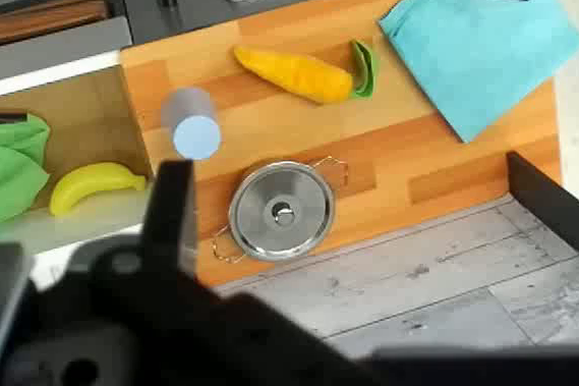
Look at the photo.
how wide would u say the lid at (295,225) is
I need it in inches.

4.0 inches.

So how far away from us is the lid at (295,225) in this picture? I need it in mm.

710 millimeters.

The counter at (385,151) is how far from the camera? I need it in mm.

713 millimeters.

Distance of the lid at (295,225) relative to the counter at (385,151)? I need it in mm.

111 millimeters.

